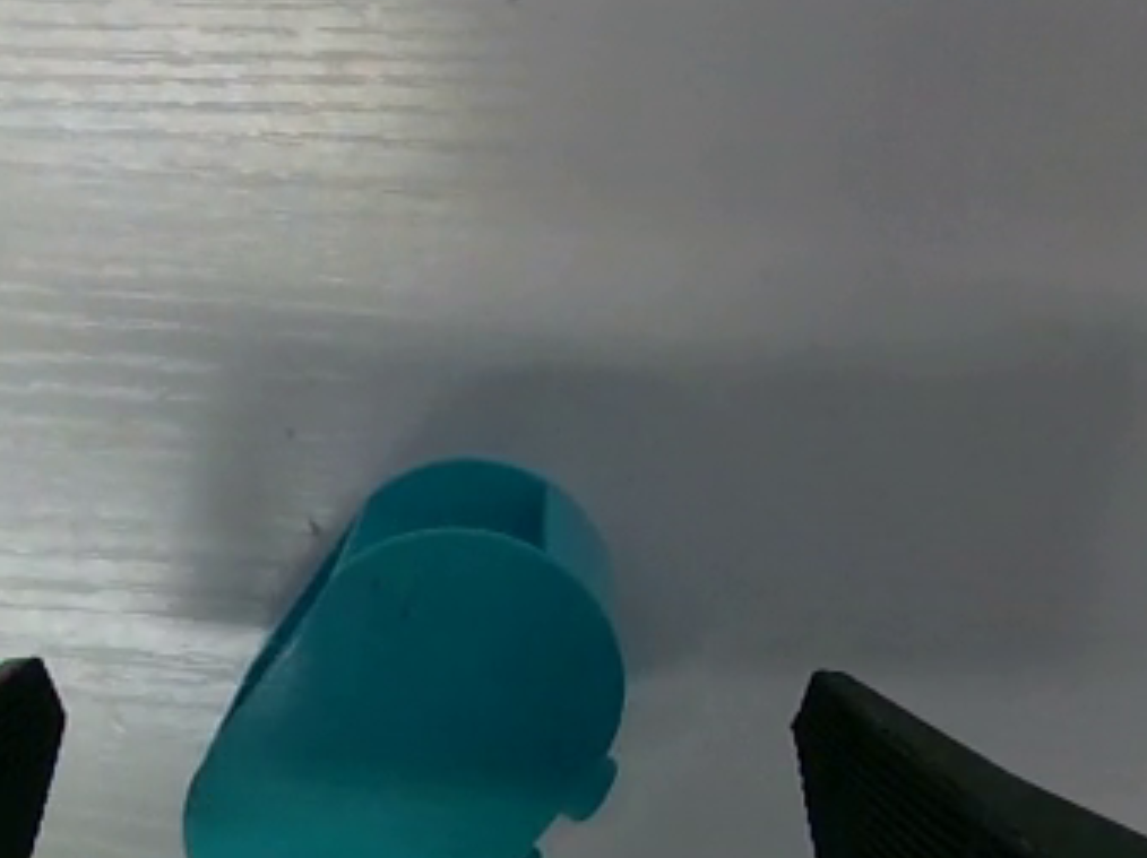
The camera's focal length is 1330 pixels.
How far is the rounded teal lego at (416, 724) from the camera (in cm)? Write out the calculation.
Physical size ≈ 3.9 cm
Opposite edges: (280, 628), (551, 821)
Size in the image = sqrt((551 - 280)^2 + (821 - 628)^2) = 333 px
Depth = focal length * physical size / size in the image = 1330 * 3.9 / 333 = 15.6 cm
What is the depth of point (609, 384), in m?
0.170
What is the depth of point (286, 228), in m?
0.166
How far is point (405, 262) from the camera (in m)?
0.167
